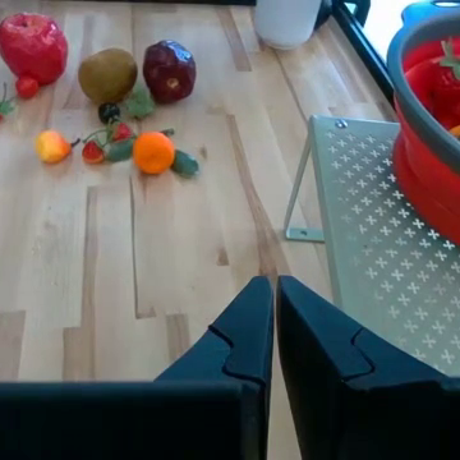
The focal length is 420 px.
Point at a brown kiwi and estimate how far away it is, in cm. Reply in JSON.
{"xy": [107, 70], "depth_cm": 47.7}
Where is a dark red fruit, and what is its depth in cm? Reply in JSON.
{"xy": [170, 68], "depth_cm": 48.6}
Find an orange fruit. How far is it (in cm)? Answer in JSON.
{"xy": [152, 148], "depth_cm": 42.5}
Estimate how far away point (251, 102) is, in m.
0.545
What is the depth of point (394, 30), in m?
0.706
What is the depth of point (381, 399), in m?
0.045
